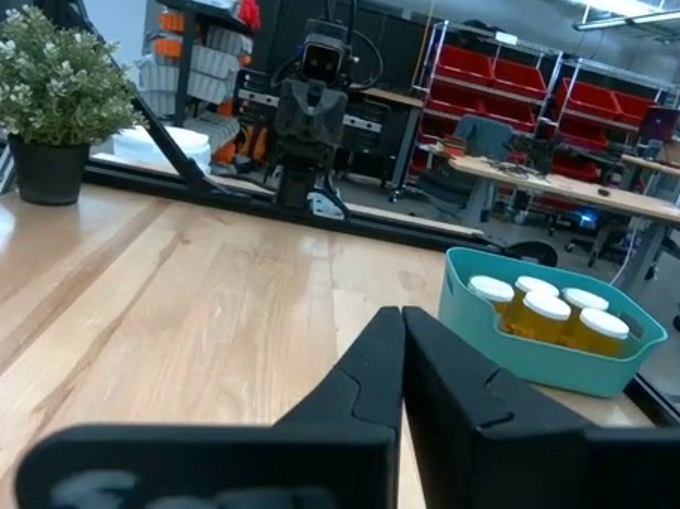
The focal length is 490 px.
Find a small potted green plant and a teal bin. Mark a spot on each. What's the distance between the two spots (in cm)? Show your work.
Small potted green plant: at (51, 90), depth: about 50.7 cm
Teal bin: at (547, 364), depth: about 44.3 cm
Offset in the image plane: about 56.6 cm
Depth offset = 50.7 - 44.3 = 6.4 cm
Straight-line distance = sqrt(offset in the image plane^2 + depth offset^2) = sqrt(56.6^2 + 6.4^2) = 57.0 cm
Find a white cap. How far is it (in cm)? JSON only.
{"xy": [596, 319], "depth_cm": 47.4}
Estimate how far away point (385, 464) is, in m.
0.036
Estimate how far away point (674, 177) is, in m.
3.502
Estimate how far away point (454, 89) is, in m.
4.486
